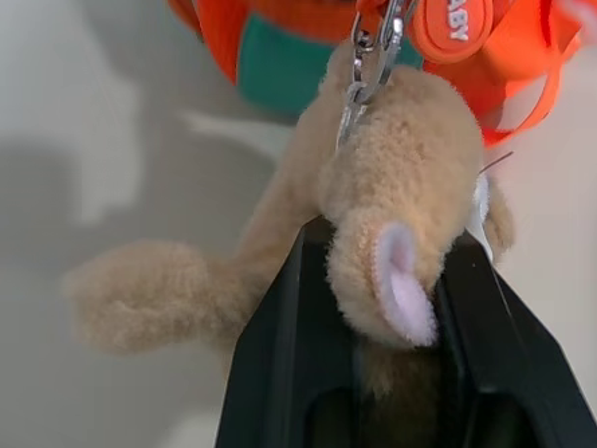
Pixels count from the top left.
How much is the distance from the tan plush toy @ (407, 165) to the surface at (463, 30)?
2.8 cm
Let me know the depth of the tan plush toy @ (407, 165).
7.2 cm
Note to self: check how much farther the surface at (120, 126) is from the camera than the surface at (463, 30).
13.1 cm
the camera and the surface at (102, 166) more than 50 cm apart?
no
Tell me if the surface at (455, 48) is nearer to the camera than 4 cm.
no
